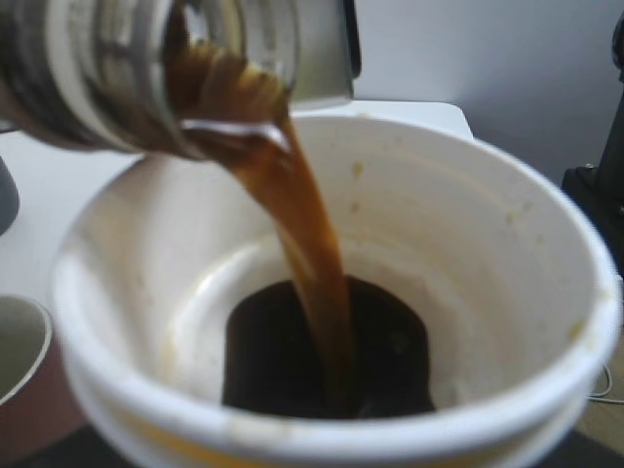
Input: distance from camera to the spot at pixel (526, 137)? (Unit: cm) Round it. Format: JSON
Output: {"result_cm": 69}
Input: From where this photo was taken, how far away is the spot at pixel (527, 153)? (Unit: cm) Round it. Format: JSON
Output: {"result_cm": 70}
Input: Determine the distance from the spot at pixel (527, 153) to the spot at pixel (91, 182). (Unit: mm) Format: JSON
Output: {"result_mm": 579}
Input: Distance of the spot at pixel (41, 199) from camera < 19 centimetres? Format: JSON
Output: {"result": false}
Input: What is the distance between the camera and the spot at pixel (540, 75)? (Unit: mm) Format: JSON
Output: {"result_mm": 633}
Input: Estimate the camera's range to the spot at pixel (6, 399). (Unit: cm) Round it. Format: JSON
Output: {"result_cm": 18}
